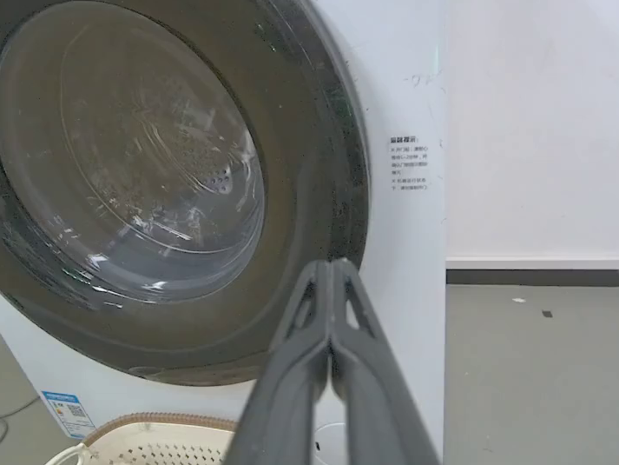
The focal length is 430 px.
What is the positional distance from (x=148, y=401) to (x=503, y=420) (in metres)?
0.550

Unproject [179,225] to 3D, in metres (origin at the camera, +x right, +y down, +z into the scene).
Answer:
(-0.155, -0.008, 0.514)

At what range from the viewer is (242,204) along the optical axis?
0.467 metres

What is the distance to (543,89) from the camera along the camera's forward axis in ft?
2.520

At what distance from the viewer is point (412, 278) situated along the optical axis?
40.4cm

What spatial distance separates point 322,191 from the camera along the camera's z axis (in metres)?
0.352

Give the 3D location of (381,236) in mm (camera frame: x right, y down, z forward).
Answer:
(67, 4, 391)

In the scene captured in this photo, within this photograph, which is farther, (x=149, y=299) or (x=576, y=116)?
(x=576, y=116)

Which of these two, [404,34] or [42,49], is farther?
[42,49]

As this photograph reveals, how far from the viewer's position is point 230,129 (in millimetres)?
420

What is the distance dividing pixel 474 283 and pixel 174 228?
73.9 centimetres

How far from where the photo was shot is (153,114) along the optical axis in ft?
1.491

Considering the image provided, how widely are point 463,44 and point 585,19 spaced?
0.661 ft

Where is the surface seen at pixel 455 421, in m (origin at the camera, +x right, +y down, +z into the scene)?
(0.238, 0.308, 0.669)

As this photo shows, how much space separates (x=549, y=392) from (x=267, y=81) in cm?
68.5

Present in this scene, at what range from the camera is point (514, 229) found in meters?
0.897

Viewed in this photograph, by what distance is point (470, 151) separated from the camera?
0.850 metres

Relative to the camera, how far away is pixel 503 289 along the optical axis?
37.71 inches

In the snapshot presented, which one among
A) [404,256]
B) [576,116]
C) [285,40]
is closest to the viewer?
[285,40]

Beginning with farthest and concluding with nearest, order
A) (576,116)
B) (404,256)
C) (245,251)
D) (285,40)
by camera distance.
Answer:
(576,116), (245,251), (404,256), (285,40)

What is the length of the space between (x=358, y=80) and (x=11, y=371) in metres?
1.046

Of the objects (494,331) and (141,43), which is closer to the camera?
(141,43)

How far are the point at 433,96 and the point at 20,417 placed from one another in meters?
0.957
